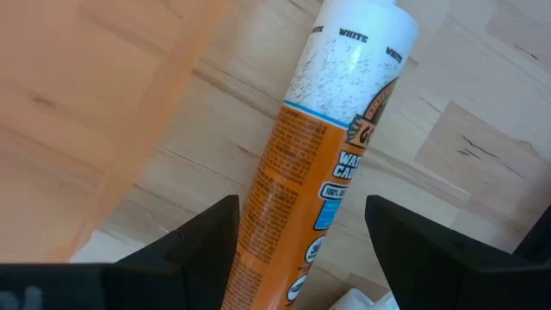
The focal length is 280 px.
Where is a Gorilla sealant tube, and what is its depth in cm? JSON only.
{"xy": [364, 31], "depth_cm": 11.7}
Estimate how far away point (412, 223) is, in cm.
7.7
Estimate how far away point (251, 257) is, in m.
0.139
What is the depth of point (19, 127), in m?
0.161
